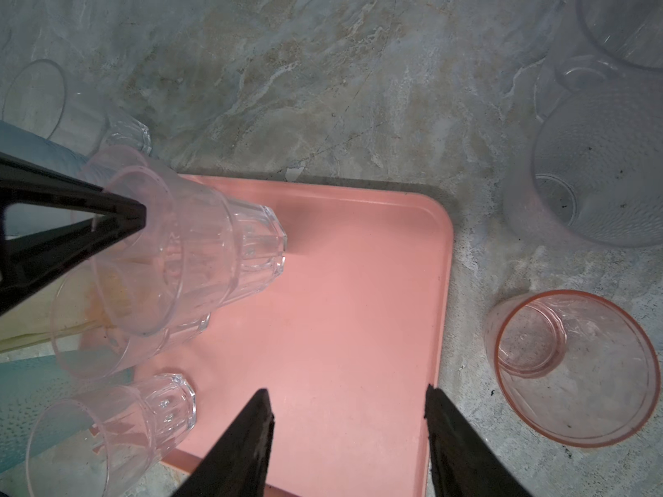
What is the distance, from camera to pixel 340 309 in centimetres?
25.8

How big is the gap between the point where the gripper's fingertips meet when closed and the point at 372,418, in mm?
172

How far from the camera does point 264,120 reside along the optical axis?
0.30 meters

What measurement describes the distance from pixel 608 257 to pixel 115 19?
1.963 feet

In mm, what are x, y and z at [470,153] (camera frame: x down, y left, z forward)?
(-79, -124, 242)

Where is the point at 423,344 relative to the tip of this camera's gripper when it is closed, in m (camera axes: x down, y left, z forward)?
(0.026, -0.074, 0.138)

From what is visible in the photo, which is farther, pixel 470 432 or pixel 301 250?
pixel 301 250

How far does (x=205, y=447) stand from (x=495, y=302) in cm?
30.0

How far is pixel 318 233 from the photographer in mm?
269

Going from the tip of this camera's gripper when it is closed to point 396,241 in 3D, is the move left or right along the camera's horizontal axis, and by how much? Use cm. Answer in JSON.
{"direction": "right", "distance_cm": 5.4}

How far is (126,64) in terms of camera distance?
0.36m

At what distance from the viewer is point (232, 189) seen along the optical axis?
289 mm

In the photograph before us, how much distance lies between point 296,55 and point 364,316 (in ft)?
0.86

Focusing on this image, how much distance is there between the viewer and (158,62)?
0.35m

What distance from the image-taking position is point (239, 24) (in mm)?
322

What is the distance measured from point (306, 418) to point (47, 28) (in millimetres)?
598

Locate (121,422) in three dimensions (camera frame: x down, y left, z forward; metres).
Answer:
(0.127, 0.164, 0.226)

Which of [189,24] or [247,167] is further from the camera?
[189,24]

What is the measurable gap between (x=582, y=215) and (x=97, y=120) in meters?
0.44

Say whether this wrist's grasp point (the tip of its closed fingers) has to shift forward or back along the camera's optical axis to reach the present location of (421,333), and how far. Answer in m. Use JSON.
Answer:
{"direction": "forward", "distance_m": 0.140}

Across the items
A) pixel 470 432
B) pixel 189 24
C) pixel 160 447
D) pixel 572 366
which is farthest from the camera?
pixel 189 24

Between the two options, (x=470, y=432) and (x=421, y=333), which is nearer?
(x=470, y=432)

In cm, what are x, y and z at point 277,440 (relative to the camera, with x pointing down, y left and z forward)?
(16.6, 4.9, 26.3)

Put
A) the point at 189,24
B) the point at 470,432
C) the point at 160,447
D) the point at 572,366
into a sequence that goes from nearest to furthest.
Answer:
the point at 470,432 → the point at 572,366 → the point at 160,447 → the point at 189,24

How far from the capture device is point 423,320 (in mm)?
236

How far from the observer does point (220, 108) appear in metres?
0.32

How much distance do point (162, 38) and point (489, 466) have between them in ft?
1.56
